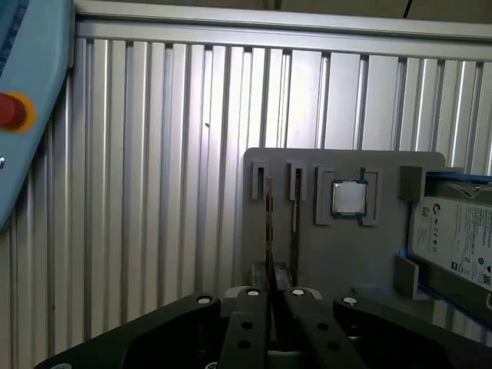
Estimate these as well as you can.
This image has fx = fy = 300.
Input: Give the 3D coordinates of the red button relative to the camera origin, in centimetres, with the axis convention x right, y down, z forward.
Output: [-20.2, -6.8, 25.9]
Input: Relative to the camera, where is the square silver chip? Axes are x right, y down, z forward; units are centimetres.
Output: [10.1, 0.4, 29.7]
